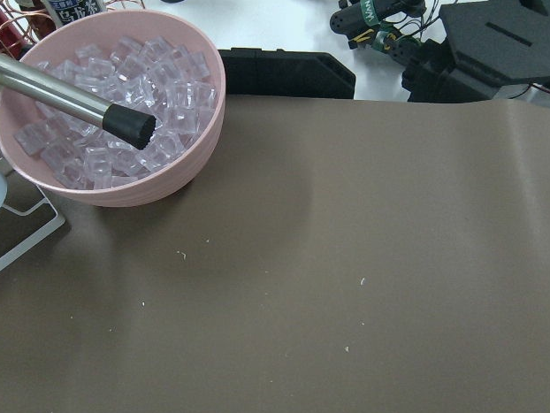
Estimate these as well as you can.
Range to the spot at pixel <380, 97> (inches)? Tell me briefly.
The range from the camera to the spot at pixel <380, 97> is 22.8 inches.
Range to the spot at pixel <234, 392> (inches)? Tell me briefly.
The range from the camera to the spot at pixel <234, 392> is 13.1 inches.
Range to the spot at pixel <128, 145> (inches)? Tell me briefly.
The range from the camera to the spot at pixel <128, 145> is 14.6 inches.
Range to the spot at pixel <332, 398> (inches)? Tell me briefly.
The range from the camera to the spot at pixel <332, 398> is 12.9 inches.
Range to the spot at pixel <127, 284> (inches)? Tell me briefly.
The range from the camera to the spot at pixel <127, 284> is 14.8 inches.
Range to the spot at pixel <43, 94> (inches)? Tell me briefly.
The range from the camera to the spot at pixel <43, 94> is 13.3 inches.
